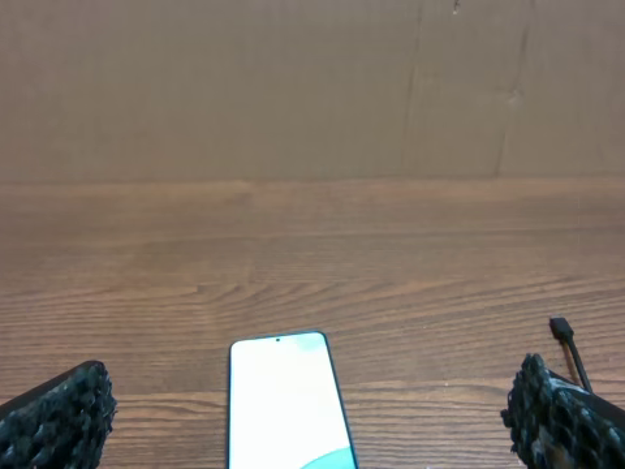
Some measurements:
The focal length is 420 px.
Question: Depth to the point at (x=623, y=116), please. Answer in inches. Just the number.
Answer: 23.7

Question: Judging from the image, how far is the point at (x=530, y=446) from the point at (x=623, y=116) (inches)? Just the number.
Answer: 27.0

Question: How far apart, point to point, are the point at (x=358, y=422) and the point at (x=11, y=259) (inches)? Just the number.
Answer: 15.5

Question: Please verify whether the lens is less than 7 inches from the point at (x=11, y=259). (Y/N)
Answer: N

